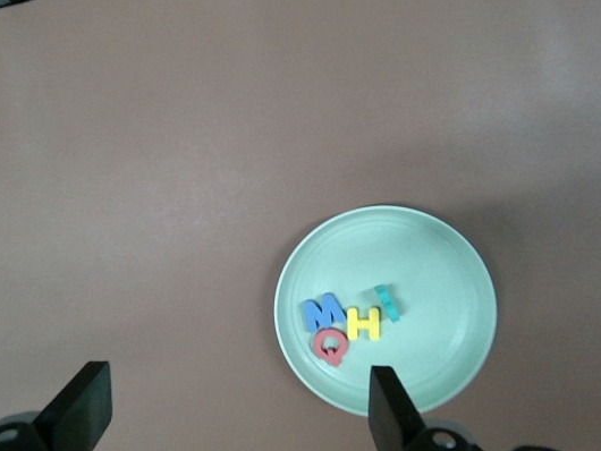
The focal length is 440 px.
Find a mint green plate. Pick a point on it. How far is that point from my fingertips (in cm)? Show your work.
Where the fingertips would meet: pixel (241, 387), depth ≈ 16.4 cm
Mint green plate: pixel (403, 249), depth ≈ 41.5 cm
Forward = object depth − fingertip depth = 41.5 − 16.4 = 25.1 cm
Right of the fingertips ≈ 13.7 cm
Down from the fingertips ≈ -3.5 cm
Total distance = √(forward² + right² + down²) = √(25.1² + 13.7² + (-3.5)²) = 28.8 cm
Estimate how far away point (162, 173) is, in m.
0.45
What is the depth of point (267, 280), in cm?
44.0
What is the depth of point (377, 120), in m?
0.42
